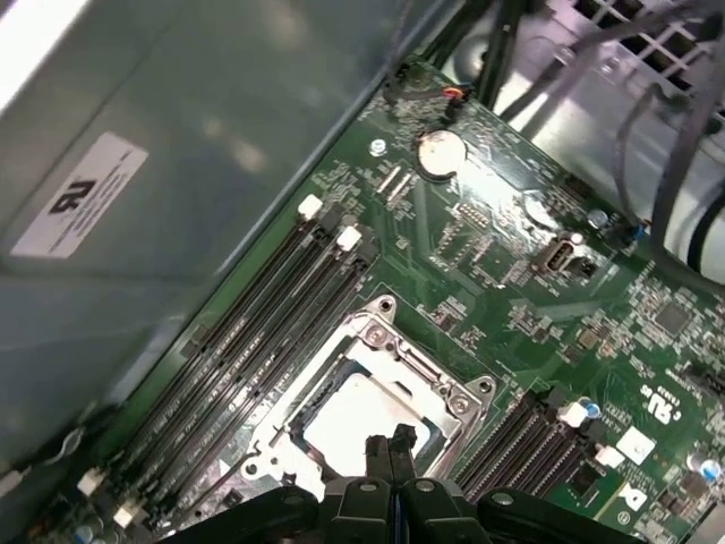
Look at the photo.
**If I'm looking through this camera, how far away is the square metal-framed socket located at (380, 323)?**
7.7in.

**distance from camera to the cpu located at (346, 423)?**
7.5in.

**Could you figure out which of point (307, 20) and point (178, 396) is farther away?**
Point (178, 396).

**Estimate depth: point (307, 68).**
5.4in.

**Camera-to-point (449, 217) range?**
7.9in.

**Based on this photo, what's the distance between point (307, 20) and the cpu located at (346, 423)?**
5.9in.

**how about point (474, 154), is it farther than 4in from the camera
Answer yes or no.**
Yes.

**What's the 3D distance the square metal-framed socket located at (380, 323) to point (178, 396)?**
3.8in.

